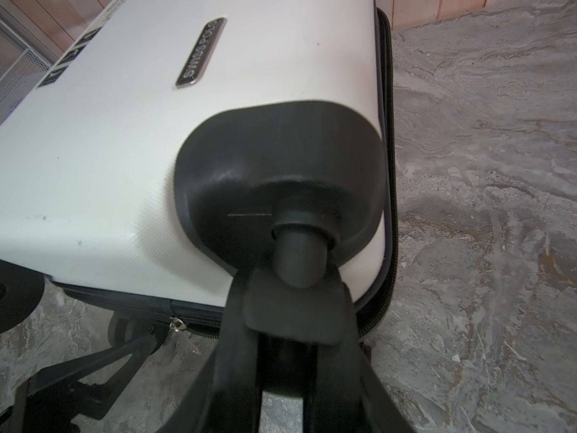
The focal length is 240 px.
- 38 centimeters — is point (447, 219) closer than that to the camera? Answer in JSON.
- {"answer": true}
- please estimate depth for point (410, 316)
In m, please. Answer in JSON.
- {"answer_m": 0.247}
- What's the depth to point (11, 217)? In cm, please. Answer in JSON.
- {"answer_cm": 11.6}
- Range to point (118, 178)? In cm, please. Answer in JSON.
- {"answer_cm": 10.1}
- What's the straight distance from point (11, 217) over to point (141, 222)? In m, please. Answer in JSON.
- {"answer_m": 0.088}
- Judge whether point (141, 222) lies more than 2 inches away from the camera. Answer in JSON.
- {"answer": true}
